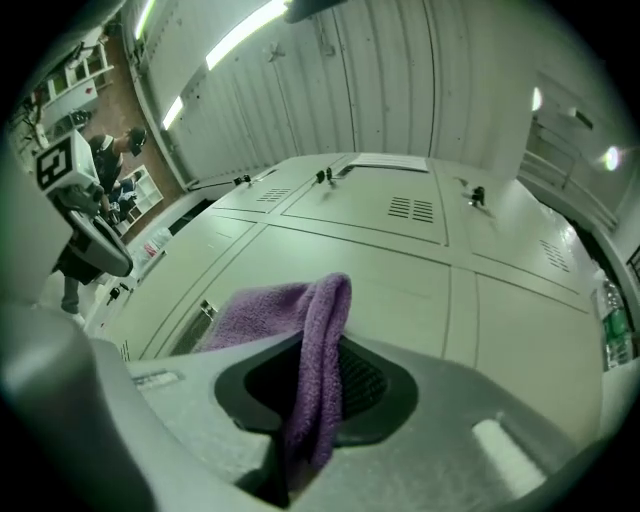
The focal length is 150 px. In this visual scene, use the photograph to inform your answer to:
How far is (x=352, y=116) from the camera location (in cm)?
113.2

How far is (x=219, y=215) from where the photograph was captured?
33.1cm

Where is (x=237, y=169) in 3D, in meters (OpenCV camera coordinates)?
(-1.583, -1.654, 2.437)

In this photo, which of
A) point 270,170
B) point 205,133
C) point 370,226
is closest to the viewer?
point 370,226

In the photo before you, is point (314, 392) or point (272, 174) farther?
point (272, 174)

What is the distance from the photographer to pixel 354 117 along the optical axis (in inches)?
44.61

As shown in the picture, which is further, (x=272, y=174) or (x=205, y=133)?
(x=205, y=133)

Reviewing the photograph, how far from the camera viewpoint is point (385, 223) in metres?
0.197

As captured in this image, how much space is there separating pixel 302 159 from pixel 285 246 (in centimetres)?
52.6

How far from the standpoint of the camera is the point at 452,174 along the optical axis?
28.8 cm

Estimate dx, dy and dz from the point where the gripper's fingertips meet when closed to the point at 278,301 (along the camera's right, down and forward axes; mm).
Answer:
(-29, -14, 17)

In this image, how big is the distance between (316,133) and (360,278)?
189.3cm

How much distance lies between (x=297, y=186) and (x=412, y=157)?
0.384m

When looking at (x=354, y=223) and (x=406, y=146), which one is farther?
(x=406, y=146)

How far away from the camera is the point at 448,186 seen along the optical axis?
0.247 m

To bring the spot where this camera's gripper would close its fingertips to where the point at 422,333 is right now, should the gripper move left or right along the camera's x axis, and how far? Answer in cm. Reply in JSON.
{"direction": "right", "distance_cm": 8.9}

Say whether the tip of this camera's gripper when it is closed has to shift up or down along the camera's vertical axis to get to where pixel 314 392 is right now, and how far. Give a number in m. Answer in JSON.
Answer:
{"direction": "down", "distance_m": 0.033}

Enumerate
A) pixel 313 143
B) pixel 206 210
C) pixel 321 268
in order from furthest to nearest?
1. pixel 313 143
2. pixel 206 210
3. pixel 321 268

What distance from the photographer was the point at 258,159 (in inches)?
80.93

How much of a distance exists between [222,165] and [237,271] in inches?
140.74

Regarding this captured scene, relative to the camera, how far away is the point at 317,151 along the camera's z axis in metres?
1.590

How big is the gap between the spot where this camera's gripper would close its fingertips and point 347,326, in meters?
0.032

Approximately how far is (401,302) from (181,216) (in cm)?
460.6

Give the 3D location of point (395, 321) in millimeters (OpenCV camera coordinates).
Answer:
(62, 54, 113)

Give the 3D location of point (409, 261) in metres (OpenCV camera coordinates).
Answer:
(0.095, 0.006, 0.149)

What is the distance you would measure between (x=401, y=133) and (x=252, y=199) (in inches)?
59.36

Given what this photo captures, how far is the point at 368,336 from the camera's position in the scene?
0.110 meters
